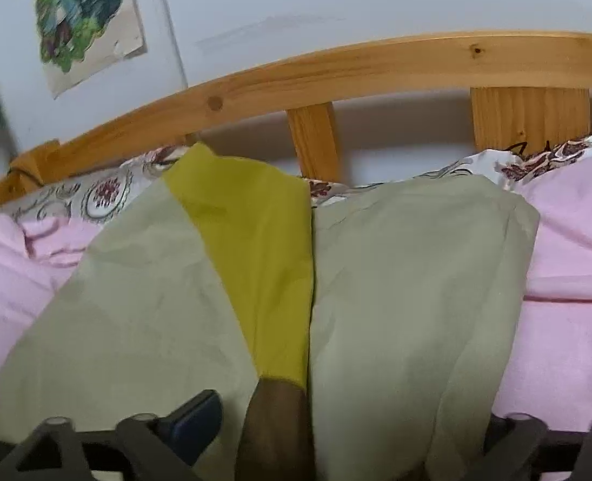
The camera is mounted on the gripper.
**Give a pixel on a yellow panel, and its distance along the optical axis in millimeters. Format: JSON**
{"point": [257, 271], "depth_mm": 196}

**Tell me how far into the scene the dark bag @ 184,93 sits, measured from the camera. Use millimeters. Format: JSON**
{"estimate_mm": null}

